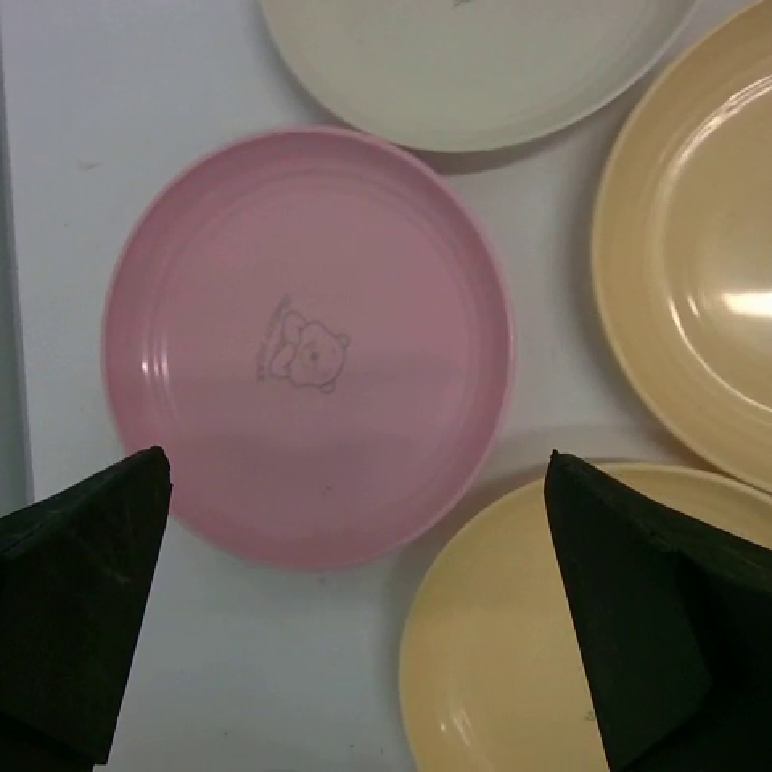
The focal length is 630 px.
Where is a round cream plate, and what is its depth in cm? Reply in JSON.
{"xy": [496, 695], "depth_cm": 28.6}
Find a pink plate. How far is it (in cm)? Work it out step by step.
Position in the image: (309, 320)
Edges: (178, 177), (441, 516)
Apparent span = sqrt((441 - 178)**2 + (516 - 177)**2) = 429 px
Physical span ~ 19.8 cm
Distance from the camera = focal length * physical span / apparent span = 630 * 19.8 / 429 = 29.1 cm
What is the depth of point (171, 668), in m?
0.333
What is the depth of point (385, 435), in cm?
29.4
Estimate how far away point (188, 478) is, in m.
0.317
